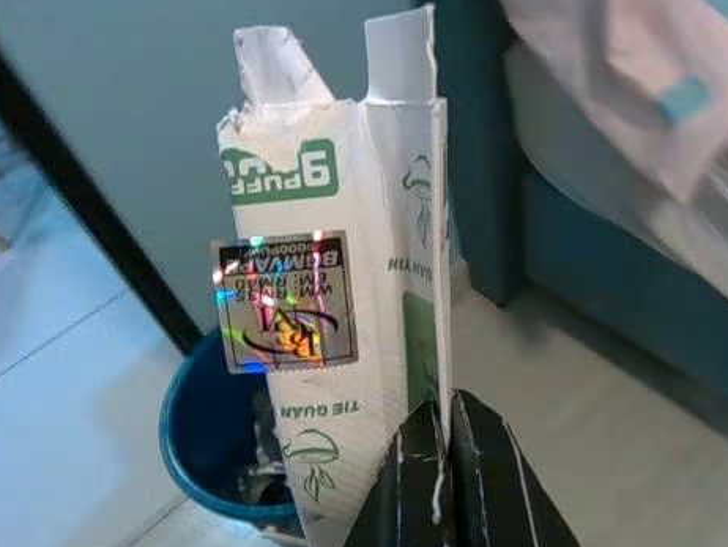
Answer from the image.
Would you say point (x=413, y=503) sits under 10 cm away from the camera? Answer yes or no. yes
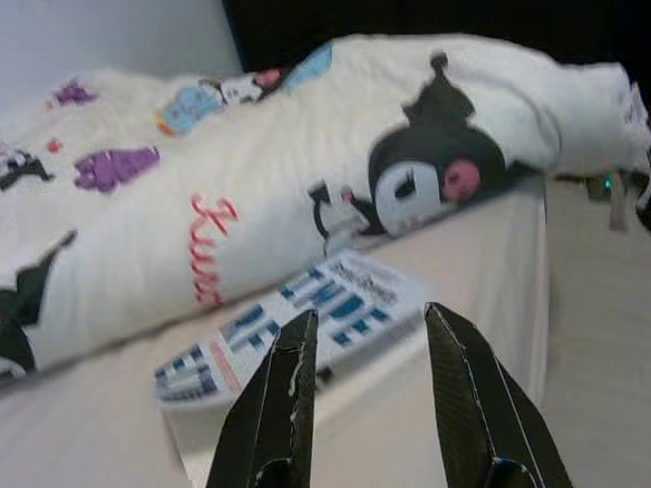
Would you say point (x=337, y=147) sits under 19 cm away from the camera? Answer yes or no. no
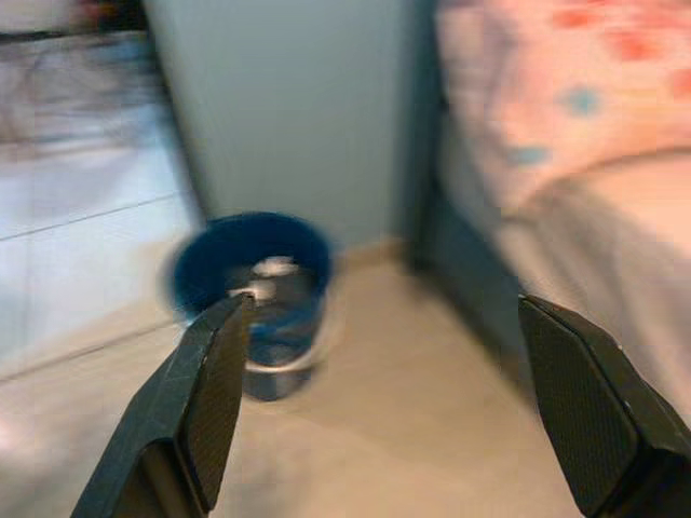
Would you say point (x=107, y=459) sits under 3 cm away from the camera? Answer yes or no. no
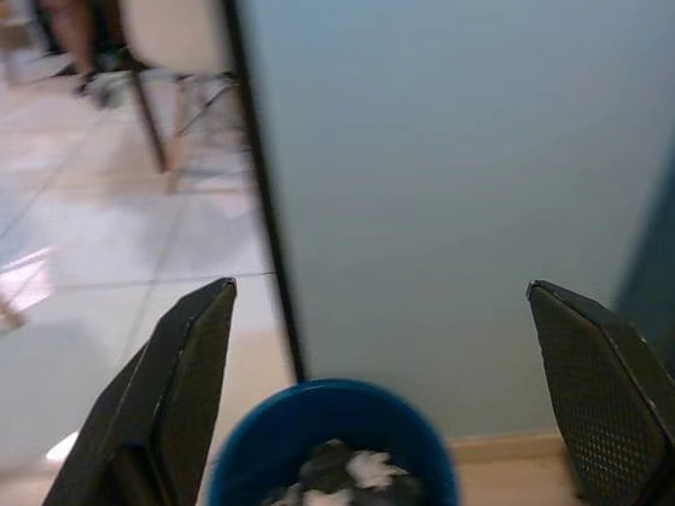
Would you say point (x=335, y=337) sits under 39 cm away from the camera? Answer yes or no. no
